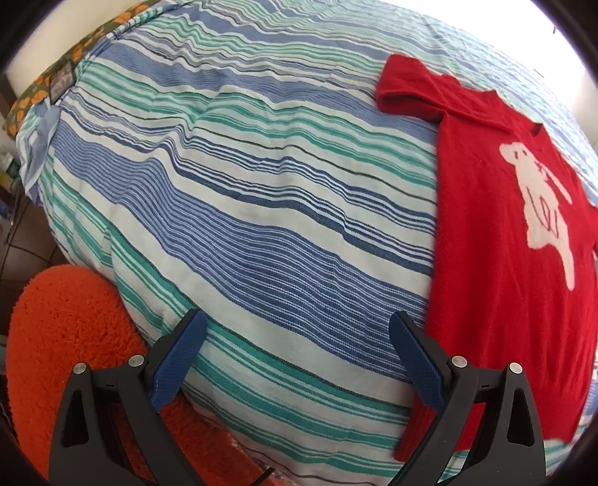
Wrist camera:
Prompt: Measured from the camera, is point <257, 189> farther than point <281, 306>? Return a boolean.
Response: true

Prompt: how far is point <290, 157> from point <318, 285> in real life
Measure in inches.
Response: 4.3 in

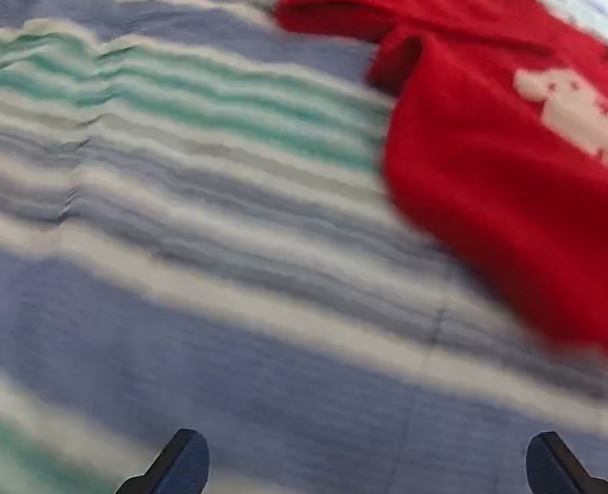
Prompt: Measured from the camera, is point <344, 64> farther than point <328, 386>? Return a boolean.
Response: true

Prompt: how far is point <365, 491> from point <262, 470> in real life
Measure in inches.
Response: 1.3 in

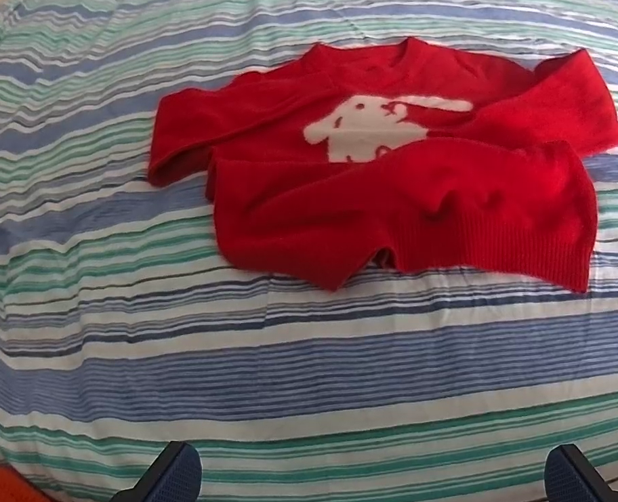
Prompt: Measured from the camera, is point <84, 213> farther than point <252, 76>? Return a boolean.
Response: false

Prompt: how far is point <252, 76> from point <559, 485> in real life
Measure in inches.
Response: 21.2 in

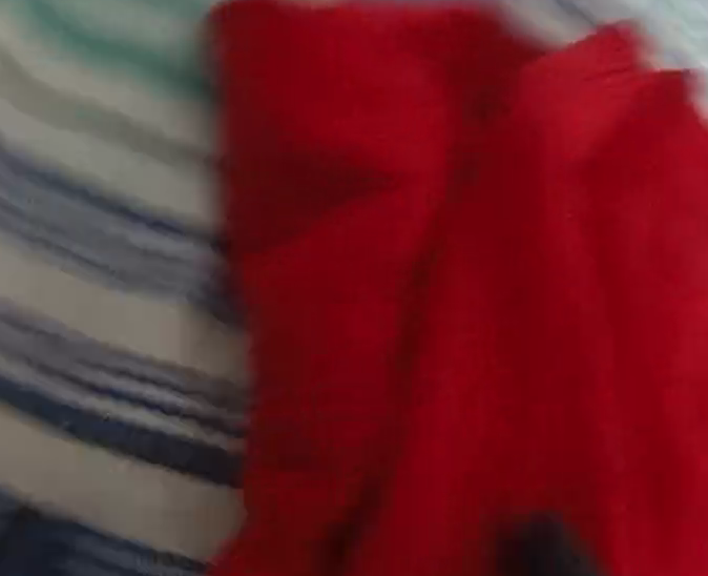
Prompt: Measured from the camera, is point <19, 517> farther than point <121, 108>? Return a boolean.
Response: false

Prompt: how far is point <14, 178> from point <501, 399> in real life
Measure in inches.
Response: 3.7 in

